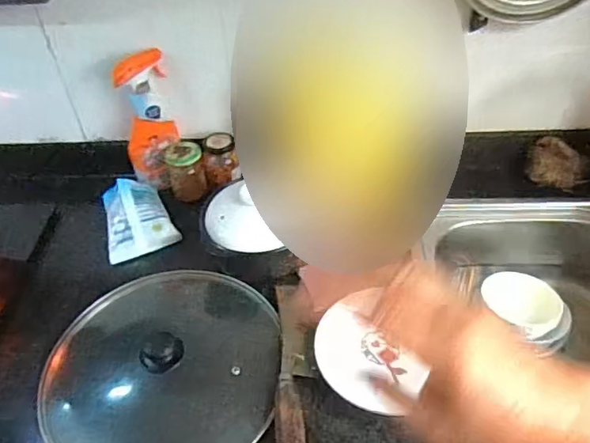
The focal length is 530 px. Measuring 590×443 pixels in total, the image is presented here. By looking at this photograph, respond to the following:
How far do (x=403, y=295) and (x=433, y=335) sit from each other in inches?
1.04

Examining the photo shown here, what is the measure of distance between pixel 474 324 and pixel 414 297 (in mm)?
33

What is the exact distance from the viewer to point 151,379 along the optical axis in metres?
0.76

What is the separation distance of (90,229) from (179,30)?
0.41 metres

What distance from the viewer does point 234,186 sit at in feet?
2.76

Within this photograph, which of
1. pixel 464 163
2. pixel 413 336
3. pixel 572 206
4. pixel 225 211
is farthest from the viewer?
pixel 464 163

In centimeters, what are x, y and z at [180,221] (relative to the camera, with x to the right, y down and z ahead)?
(-20.3, -0.1, 94.7)

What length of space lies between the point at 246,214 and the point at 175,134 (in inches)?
9.87

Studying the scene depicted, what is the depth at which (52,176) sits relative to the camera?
99.5 cm

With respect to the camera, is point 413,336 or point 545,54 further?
point 545,54

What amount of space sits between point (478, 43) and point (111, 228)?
718 mm

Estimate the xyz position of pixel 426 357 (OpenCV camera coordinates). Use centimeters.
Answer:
(6.6, 6.9, 26.8)

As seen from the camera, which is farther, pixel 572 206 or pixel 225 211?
pixel 572 206

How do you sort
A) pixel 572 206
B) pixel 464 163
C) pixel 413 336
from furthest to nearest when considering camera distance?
1. pixel 464 163
2. pixel 572 206
3. pixel 413 336

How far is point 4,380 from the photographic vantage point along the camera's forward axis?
79.6 centimetres

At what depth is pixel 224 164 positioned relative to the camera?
99.7 centimetres

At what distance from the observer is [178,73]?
92.5cm

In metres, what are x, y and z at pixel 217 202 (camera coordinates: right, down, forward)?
(-0.122, -0.031, 0.842)

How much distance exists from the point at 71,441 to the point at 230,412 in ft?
0.67

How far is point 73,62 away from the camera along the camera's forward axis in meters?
0.90

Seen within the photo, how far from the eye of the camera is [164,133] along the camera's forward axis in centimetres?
95.8

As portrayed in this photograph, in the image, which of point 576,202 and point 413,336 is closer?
point 413,336

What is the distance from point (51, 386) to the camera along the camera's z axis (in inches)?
29.75
